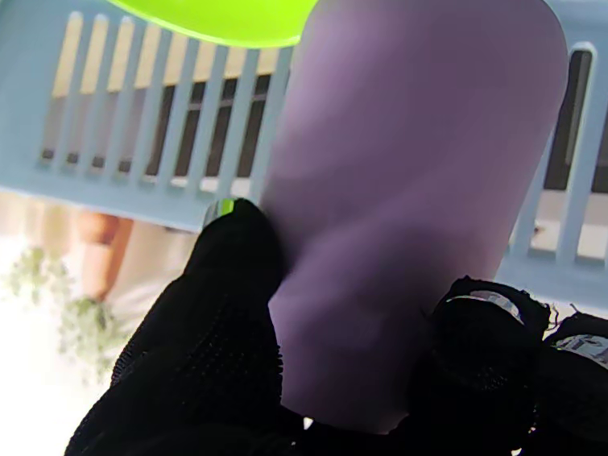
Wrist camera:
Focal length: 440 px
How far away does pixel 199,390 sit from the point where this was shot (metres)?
about 0.069 m
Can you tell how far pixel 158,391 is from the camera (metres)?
about 0.067 m
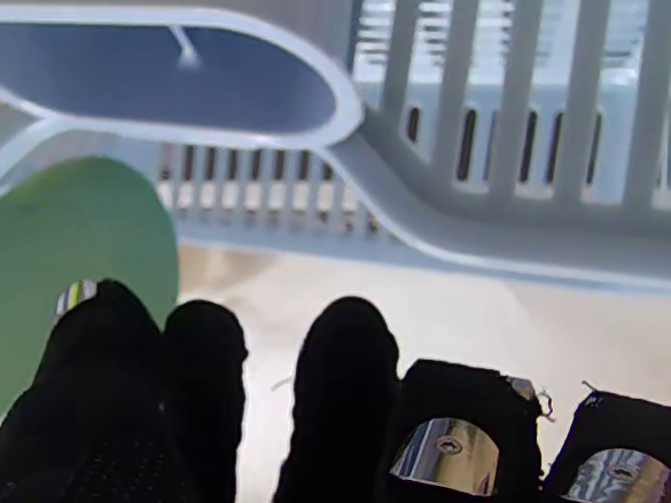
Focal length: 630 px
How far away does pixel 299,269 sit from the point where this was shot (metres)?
about 0.722 m
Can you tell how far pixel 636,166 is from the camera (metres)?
about 0.210 m
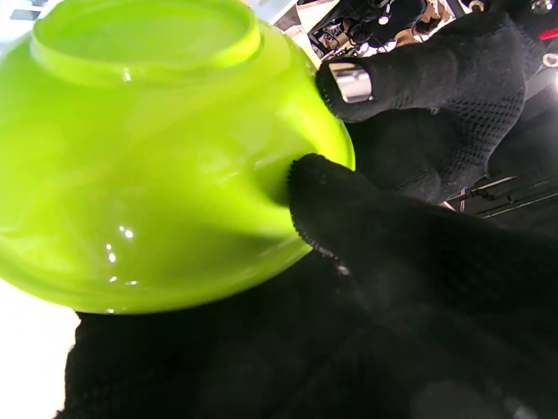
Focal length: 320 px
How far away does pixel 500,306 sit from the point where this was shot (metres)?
about 0.056 m
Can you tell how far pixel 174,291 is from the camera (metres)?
about 0.090 m
